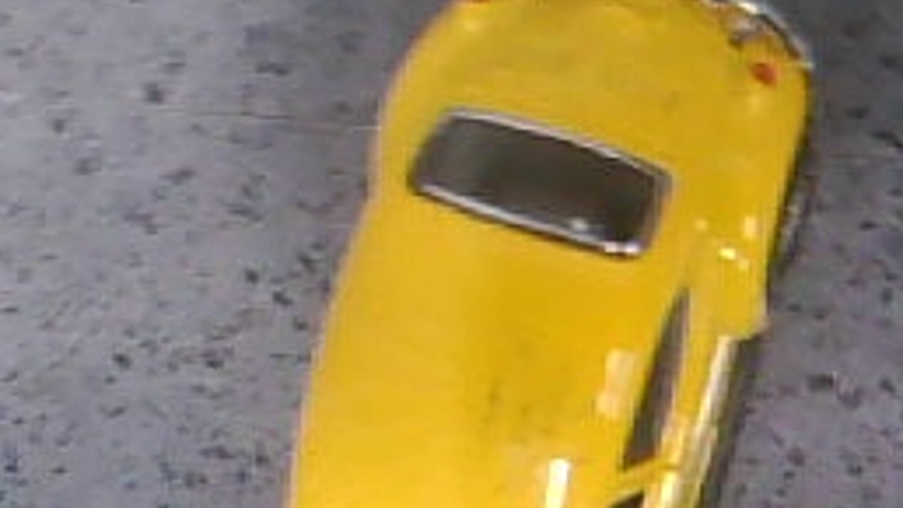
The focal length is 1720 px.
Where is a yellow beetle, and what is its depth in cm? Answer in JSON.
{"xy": [586, 208], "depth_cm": 17.3}
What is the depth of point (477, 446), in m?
0.17
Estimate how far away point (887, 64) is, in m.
0.19
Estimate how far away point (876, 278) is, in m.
0.20
